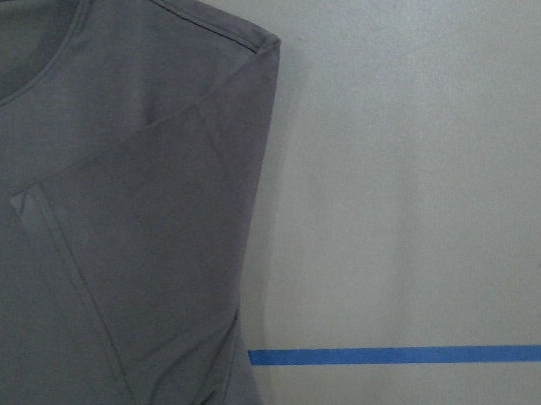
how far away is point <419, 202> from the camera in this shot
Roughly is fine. Around 11 inches.
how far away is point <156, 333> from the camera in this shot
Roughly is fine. Around 12 inches.
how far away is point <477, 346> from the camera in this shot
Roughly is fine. Around 11 inches.
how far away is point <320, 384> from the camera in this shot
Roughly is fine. Around 11 inches.
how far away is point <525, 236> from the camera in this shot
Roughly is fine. Around 11 inches.
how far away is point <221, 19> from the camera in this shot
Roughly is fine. Around 12 inches.
